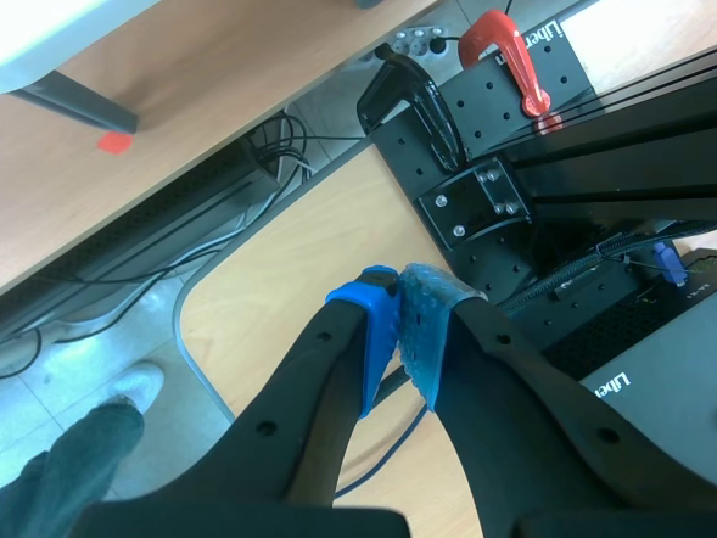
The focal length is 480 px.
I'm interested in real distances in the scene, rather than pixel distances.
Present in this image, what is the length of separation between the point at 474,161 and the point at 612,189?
5.94 inches

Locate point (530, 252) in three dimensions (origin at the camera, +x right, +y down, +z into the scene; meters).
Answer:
(0.154, -0.015, 0.431)

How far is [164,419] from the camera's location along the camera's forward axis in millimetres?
1226

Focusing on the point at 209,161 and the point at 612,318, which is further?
the point at 209,161

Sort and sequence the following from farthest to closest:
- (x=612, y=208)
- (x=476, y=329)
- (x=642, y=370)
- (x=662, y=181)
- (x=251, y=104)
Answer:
(x=251, y=104) → (x=642, y=370) → (x=612, y=208) → (x=662, y=181) → (x=476, y=329)

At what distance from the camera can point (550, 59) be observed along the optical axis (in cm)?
41.4

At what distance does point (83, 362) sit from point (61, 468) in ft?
1.348

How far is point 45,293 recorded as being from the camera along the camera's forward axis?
1.951 ft

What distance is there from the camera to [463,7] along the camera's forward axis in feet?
3.741

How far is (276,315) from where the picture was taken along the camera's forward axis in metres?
0.427

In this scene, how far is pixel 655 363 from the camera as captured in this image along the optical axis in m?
0.377

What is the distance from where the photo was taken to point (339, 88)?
1.130 metres

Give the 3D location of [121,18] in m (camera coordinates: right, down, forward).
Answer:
(-0.106, -0.112, 0.212)

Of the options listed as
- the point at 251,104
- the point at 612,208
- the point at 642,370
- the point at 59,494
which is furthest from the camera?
the point at 59,494

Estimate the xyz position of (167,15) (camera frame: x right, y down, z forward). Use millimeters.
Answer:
(-161, -214, 399)

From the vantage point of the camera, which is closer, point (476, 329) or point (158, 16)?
point (476, 329)

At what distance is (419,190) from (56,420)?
1.221 m

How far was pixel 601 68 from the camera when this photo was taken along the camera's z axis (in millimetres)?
426

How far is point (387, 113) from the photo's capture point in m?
0.470

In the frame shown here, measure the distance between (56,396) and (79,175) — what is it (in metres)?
1.021

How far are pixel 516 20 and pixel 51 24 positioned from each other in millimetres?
1156

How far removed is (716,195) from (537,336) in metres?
0.259

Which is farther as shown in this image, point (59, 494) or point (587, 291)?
point (59, 494)
